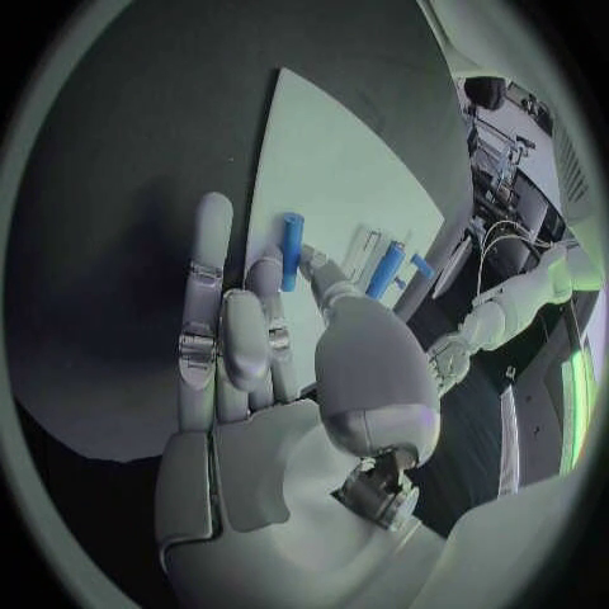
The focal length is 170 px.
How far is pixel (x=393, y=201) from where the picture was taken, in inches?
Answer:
It's 6.4in away.
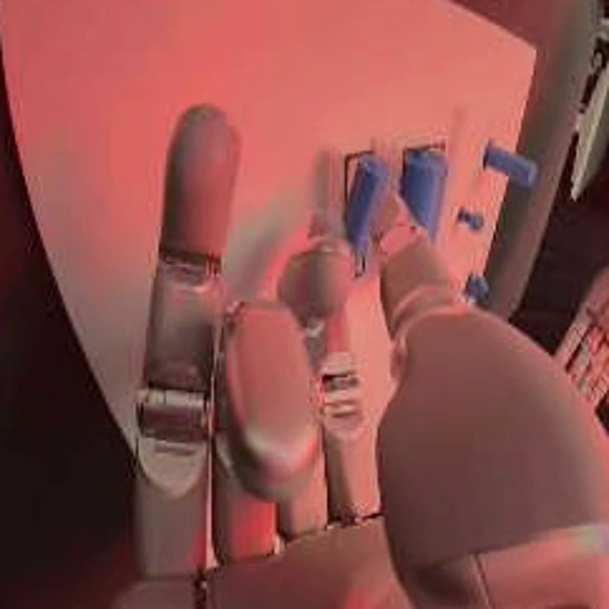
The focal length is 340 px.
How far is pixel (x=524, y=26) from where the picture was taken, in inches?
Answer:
It's 8.6in away.
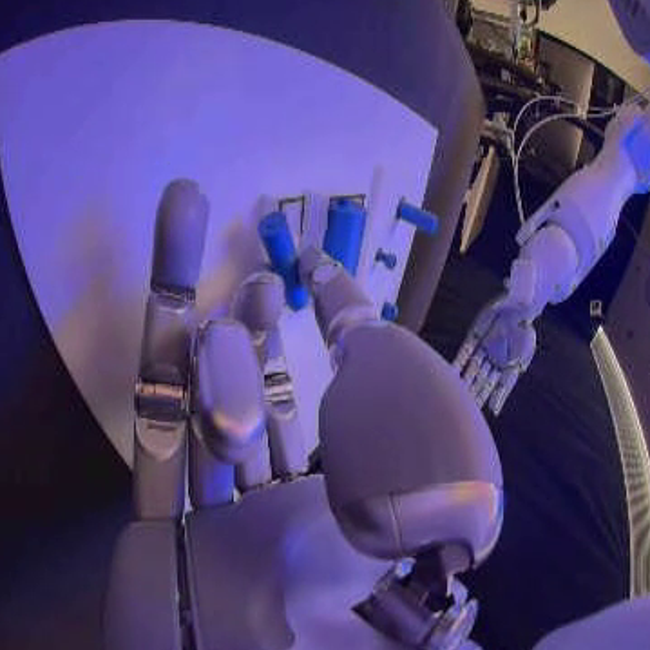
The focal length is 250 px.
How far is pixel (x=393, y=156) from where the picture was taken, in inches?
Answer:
It's 8.2in away.
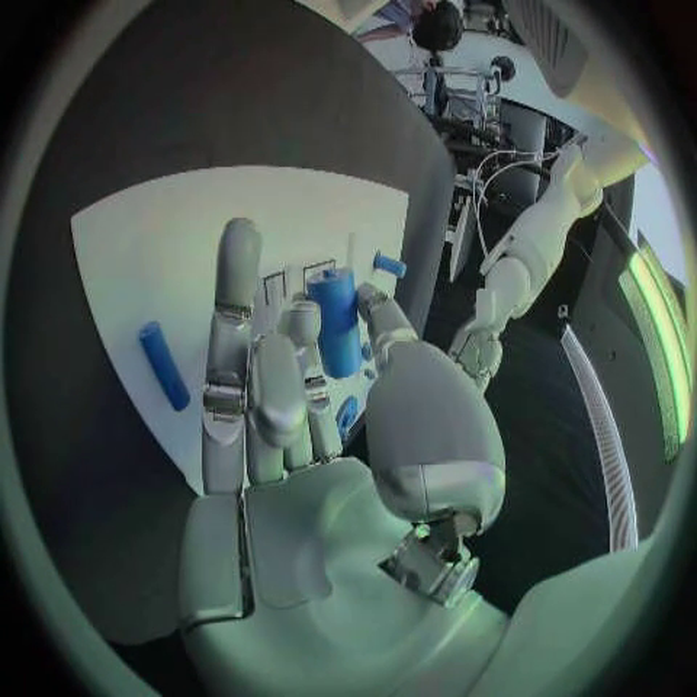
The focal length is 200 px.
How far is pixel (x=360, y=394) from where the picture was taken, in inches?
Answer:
It's 15.7in away.
